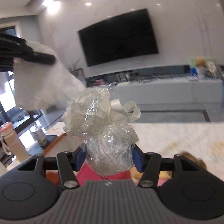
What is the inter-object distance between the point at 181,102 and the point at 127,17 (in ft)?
4.582

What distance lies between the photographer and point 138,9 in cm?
139.3

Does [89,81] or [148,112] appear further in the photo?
[89,81]

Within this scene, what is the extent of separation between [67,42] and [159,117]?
6.901 feet

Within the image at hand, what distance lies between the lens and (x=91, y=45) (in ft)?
6.157

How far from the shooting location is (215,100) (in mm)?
1322

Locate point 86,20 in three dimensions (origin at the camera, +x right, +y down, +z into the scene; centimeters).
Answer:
(-42.6, -156.9, 177.1)

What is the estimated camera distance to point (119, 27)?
5.127ft

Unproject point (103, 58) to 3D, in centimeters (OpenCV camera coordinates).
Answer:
(-12.9, -84.5, 191.7)

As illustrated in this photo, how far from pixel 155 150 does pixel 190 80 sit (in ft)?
4.641

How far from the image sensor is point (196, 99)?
1465 millimetres

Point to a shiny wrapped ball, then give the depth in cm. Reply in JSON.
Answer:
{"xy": [109, 155], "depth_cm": 11.0}

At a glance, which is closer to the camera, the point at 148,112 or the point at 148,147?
the point at 148,147

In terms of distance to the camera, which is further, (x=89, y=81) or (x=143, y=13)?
(x=89, y=81)

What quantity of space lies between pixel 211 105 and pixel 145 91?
0.956m

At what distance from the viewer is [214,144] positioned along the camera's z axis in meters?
0.386

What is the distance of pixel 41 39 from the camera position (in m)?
2.328

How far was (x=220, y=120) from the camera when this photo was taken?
103.6 centimetres
